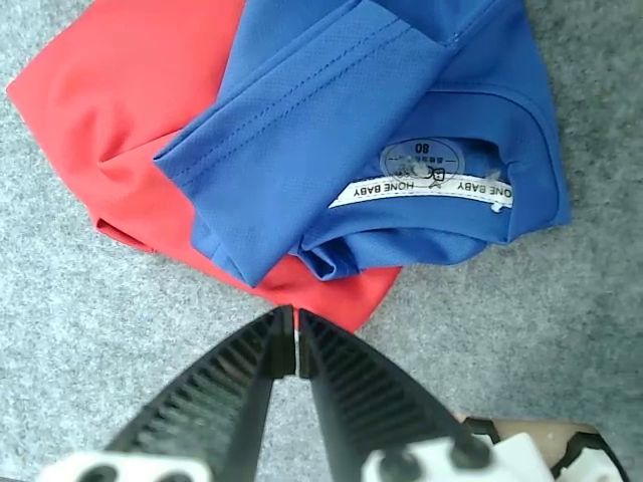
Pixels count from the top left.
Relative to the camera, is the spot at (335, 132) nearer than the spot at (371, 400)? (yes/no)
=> No
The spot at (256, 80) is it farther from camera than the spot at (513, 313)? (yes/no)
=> No
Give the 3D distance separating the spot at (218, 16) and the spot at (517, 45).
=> Approximately 0.127m
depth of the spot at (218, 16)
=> Approximately 0.190m
